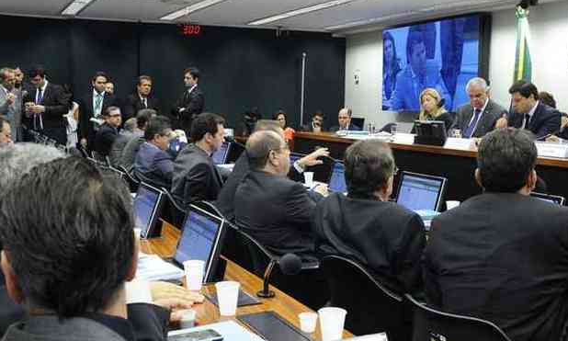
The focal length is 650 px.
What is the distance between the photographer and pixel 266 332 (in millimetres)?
1918

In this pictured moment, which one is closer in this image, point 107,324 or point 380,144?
point 107,324

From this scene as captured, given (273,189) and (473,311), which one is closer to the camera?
(473,311)

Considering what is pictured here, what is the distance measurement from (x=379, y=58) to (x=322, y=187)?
8.80 metres

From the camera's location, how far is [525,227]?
2.17 m

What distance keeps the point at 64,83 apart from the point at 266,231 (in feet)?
31.3

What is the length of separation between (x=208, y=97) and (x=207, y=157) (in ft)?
28.4

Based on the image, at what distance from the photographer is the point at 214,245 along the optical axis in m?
2.46

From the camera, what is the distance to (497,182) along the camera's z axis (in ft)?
7.71

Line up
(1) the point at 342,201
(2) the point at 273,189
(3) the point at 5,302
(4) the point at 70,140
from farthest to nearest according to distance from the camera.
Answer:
(4) the point at 70,140
(2) the point at 273,189
(1) the point at 342,201
(3) the point at 5,302

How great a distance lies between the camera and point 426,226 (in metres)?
3.53

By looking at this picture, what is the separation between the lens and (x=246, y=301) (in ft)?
7.33

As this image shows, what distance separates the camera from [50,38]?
38.8ft

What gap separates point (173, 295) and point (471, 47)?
935 centimetres

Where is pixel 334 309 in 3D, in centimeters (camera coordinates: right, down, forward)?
(14, 39, 182)

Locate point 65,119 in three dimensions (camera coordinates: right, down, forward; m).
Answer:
(-3.14, -0.74, 9.25)

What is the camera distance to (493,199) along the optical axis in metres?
2.27

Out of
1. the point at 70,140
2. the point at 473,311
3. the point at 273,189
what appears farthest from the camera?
the point at 70,140

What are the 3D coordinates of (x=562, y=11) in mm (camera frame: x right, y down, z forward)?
(3898, -2222, 9083)

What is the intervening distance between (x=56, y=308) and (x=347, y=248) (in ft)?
6.50

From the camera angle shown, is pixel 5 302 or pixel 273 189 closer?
pixel 5 302

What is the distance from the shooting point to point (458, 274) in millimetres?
2271

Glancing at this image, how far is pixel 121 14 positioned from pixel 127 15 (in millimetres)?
137
